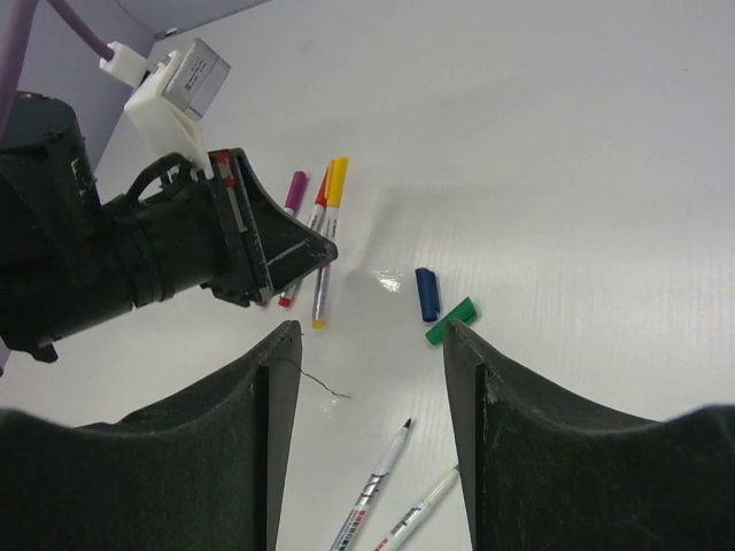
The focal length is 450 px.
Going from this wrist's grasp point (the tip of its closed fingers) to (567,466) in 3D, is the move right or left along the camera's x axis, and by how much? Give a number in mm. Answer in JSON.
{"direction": "right", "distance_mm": 24}

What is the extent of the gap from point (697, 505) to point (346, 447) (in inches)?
12.40

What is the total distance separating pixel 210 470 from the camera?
2.64 inches

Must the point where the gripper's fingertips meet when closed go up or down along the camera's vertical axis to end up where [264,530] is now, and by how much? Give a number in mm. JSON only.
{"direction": "down", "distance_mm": 38}

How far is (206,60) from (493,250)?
224 mm

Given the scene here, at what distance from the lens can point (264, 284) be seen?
0.963ft

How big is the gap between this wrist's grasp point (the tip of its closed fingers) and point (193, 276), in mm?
162

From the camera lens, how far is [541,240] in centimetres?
31.9

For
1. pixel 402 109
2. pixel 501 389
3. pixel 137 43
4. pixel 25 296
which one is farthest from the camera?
pixel 137 43

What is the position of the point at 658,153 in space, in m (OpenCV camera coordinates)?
(0.192, -0.087, 0.302)

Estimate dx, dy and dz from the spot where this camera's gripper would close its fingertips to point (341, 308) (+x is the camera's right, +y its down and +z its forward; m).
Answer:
(-0.027, 0.006, 0.230)

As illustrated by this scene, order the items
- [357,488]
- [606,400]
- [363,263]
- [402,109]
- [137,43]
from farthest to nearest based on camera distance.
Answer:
[137,43] → [402,109] → [363,263] → [357,488] → [606,400]

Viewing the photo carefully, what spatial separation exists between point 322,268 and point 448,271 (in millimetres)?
114

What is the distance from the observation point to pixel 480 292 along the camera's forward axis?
0.327m

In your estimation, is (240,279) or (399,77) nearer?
(240,279)

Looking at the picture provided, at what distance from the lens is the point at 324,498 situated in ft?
1.059

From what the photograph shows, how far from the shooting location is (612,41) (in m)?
0.350

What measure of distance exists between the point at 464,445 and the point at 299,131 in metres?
0.446

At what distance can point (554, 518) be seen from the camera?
63 mm

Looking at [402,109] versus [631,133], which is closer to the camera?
[631,133]

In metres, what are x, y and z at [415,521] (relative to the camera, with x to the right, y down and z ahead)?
(0.025, 0.152, 0.283)

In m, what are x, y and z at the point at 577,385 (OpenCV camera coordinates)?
(0.124, 0.063, 0.275)

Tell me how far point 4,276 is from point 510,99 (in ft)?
1.199

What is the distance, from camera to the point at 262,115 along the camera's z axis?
1.771ft

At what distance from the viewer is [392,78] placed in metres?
0.456

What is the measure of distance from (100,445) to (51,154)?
18.2 cm

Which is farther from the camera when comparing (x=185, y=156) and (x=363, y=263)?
(x=363, y=263)
